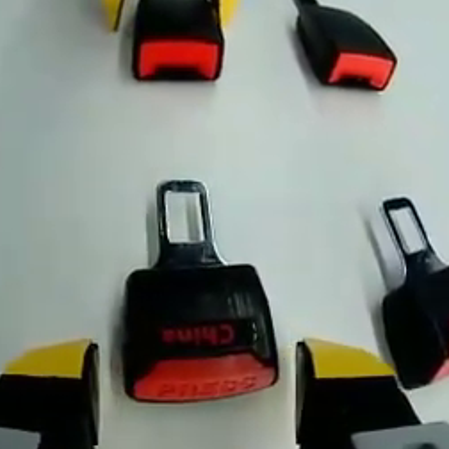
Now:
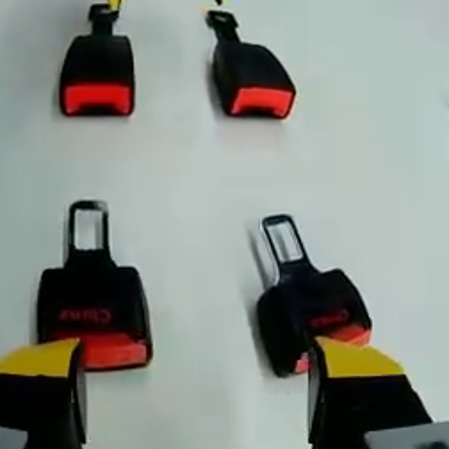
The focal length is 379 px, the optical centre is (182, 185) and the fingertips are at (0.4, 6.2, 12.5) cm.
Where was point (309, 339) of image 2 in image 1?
[443, 343]
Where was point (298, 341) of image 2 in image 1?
[436, 344]
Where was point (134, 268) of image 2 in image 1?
[251, 266]
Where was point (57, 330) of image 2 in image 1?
[160, 352]
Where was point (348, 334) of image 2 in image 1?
out of view
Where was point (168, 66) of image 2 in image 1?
[247, 30]
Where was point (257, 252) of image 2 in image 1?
[375, 240]
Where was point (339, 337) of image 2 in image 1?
out of view
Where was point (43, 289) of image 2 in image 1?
[132, 296]
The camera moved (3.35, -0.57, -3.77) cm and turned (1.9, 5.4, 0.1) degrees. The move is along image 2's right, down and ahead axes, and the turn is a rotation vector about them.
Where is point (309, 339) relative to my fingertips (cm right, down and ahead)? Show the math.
Match in image 1: (443, 343)
Lens distortion: too large to triangulate
Depth ≈ 15.3 cm
Right of the camera ≈ 5.7 cm
Down from the camera ≈ 6.9 cm
Offset = (right, down, depth) - fingertips = (5.7, 6.9, 15.3) - (0.4, 6.2, 12.5) = (5.3, 0.7, 2.8) cm
Is that point where the fingertips would close? no
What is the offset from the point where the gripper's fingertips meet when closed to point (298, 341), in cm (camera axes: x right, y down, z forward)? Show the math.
Match in image 1: (436, 344)
Lens distortion: too large to triangulate
Depth ≈ 15.5 cm
Right of the camera ≈ 5.3 cm
Down from the camera ≈ 7.0 cm
Offset = (right, down, depth) - fingertips = (5.3, 7.0, 15.5) - (0.4, 6.2, 12.5) = (4.9, 0.8, 3.0) cm
Is that point where the fingertips would close? no
